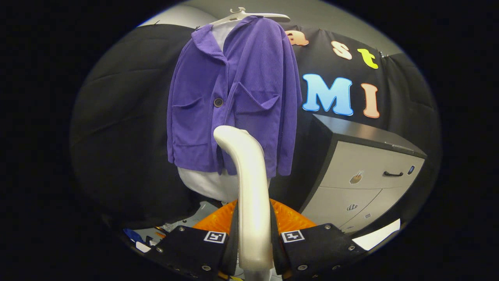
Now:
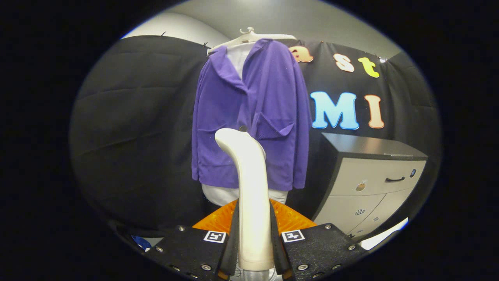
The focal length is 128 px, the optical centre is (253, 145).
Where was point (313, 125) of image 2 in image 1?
[304, 106]
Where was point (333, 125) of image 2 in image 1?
[326, 109]
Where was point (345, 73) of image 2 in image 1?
[342, 60]
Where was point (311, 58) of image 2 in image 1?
[306, 42]
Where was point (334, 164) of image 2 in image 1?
[326, 151]
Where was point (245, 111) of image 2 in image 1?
[222, 82]
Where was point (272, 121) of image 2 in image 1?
[252, 92]
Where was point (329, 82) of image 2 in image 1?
[324, 66]
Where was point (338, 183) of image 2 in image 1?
[331, 171]
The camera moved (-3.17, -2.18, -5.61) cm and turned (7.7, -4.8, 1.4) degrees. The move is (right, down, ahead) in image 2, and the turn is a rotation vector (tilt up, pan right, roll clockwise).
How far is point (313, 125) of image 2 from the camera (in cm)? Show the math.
In image 1: (304, 106)
Lens distortion: too large to triangulate
Depth ≈ 81.4 cm
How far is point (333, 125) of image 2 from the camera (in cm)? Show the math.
In image 1: (326, 109)
Lens distortion: too large to triangulate
Depth ≈ 75.6 cm
